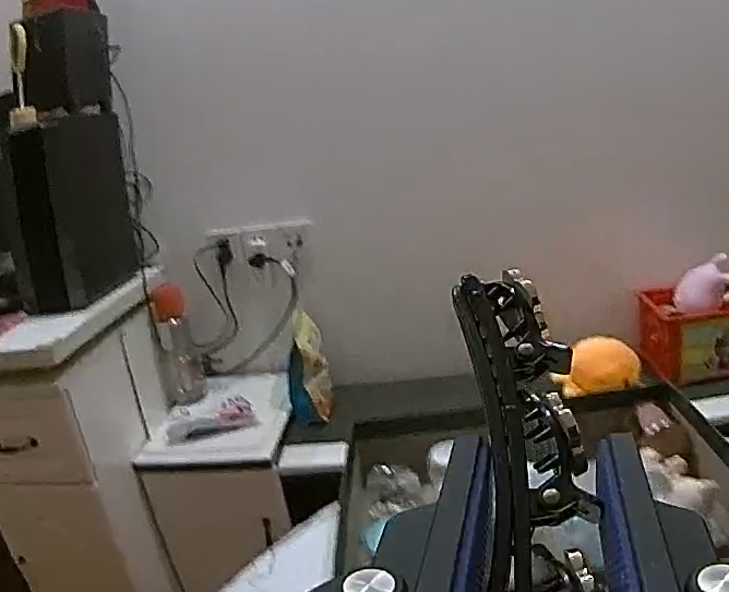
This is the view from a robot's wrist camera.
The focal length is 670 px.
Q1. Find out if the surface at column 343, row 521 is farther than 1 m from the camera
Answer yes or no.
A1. No

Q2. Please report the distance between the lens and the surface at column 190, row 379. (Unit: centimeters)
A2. 148.9 cm

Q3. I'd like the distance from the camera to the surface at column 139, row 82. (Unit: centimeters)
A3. 145.6 cm

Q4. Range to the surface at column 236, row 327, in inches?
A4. 61.6 in

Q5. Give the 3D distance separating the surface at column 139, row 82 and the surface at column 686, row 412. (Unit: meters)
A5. 1.379 m

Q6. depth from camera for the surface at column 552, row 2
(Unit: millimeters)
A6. 1330 mm

